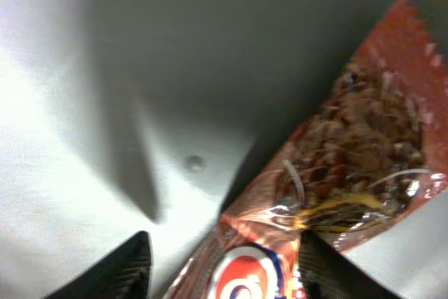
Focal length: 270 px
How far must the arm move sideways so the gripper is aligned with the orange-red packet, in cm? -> 4.4 right
